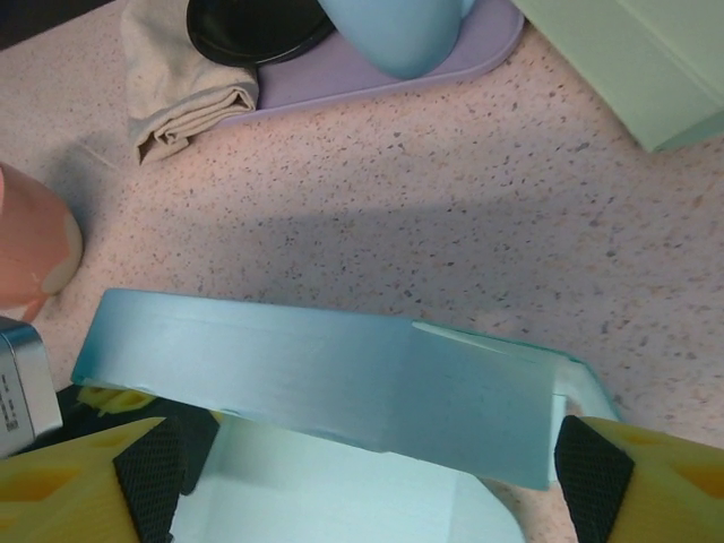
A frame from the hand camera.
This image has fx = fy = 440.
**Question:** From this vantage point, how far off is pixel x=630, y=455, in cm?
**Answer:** Pixel x=630, y=455 sits about 7.0 cm away.

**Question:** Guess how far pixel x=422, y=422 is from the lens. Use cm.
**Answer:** The camera is 12.5 cm from pixel x=422, y=422.

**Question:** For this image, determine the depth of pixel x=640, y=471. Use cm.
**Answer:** The depth is 6.6 cm.

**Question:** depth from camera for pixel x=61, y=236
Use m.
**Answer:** The camera is 0.348 m from pixel x=61, y=236.

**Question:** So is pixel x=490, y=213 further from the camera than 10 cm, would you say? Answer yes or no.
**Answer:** Yes.

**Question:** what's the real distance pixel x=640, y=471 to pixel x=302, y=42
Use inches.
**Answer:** roughly 13.1 in

